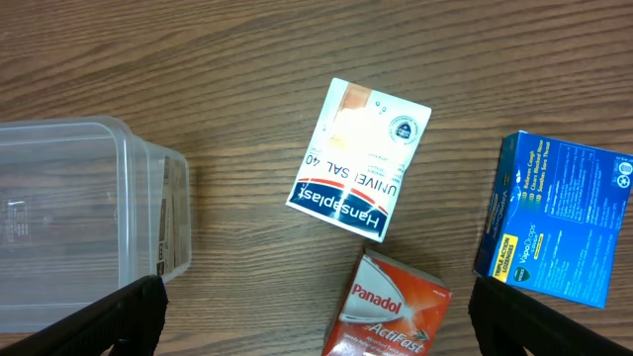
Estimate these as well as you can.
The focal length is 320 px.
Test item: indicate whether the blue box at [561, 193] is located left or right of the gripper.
To grasp the blue box at [561, 193], the jaws have to slide right.
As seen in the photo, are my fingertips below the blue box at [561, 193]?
Yes.
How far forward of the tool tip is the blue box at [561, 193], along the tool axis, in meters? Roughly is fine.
The forward distance from the fingertips along the tool axis to the blue box at [561, 193] is 0.13m.
